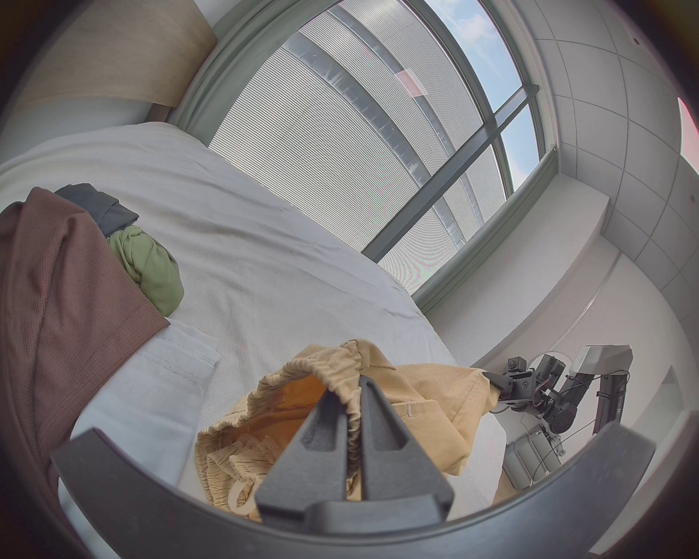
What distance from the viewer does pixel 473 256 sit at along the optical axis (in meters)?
1.73

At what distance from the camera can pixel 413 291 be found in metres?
1.93

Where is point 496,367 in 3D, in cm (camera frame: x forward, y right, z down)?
(180.9, 178.4, 107.7)

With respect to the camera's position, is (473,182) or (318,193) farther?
(473,182)

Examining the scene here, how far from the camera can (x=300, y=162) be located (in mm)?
988

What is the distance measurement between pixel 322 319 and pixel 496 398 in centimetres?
36.7

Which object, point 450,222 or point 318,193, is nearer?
point 318,193

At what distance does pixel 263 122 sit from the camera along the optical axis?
779 mm

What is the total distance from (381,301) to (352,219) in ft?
2.53

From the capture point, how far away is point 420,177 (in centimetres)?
131.7

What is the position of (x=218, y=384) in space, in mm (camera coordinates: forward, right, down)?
(168, -147, 117)

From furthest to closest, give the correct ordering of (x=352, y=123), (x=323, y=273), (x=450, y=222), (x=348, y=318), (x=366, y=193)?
(x=450, y=222) → (x=366, y=193) → (x=352, y=123) → (x=323, y=273) → (x=348, y=318)

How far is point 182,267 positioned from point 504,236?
2.54 meters

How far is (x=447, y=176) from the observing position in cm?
126.9

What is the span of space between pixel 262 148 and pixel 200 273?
97.6 cm

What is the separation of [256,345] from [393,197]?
140.7 centimetres

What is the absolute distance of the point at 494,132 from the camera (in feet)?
3.54

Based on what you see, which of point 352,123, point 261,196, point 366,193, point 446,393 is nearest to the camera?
point 446,393

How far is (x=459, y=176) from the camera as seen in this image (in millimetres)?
1258

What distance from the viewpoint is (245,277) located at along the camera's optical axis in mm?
324

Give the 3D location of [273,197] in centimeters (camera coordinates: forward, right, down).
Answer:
(83.8, -36.9, -40.1)

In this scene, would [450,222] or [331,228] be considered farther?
[450,222]

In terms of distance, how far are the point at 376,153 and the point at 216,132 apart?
0.97 m
